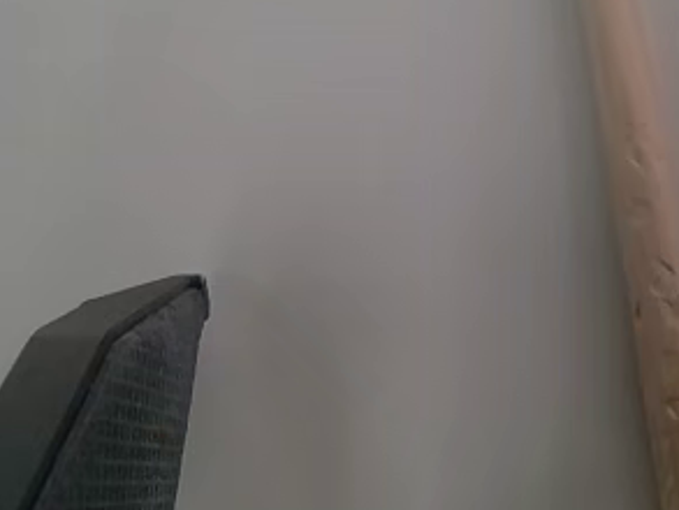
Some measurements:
From where this photo was taken, how far away is the spot at column 645, row 256? (Unit: mm) Answer in JSON.

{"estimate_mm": 107}

what depth is point column 541, row 506 at
(Unit: mm) Answer in JSON.

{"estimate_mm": 104}

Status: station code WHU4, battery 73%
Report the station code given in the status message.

WHU4

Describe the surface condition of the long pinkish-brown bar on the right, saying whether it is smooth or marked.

It is marked with small dents and nicks.

please estimate depth for point column 344, row 286
(Unit: mm) Answer in JSON.

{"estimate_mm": 116}

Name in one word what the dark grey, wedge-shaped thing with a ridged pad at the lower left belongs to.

Gripper

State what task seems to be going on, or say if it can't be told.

Can't be told from this view

